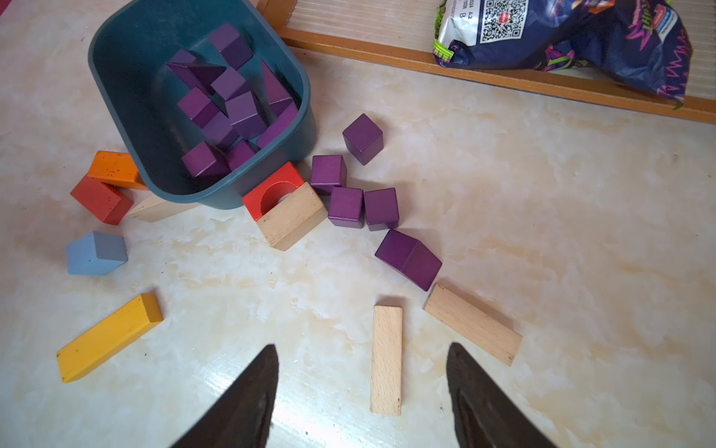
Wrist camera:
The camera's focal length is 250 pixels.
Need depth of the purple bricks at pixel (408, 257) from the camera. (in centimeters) 21.1 centimeters
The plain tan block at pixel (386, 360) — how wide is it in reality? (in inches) 1.0 inches
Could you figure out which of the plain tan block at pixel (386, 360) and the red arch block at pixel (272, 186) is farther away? The red arch block
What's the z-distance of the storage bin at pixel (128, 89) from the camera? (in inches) 10.7 inches
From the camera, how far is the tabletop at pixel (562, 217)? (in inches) 9.2 inches
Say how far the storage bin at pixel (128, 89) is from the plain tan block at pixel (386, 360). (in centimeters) 37.0 centimeters
